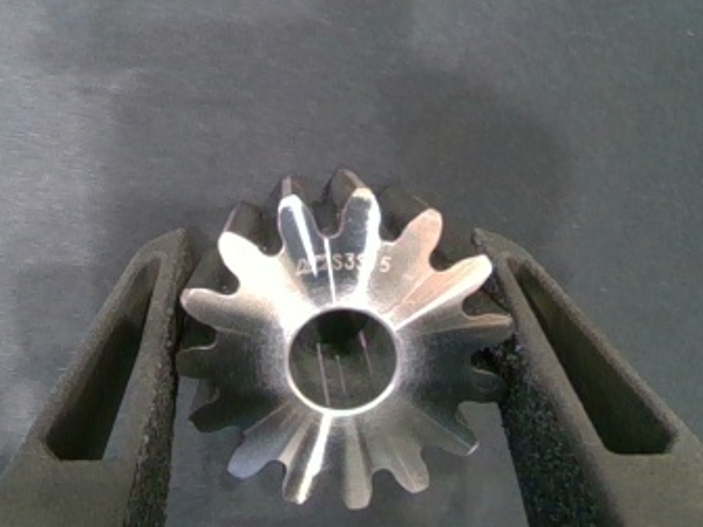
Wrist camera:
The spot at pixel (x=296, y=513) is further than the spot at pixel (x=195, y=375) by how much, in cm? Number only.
6.1
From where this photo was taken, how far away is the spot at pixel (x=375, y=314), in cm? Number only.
9.8
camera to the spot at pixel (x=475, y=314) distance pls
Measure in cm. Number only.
10.2
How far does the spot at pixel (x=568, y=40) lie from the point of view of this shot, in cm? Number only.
12.7
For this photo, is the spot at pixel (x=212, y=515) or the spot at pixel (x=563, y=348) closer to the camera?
spot at pixel (x=563, y=348)
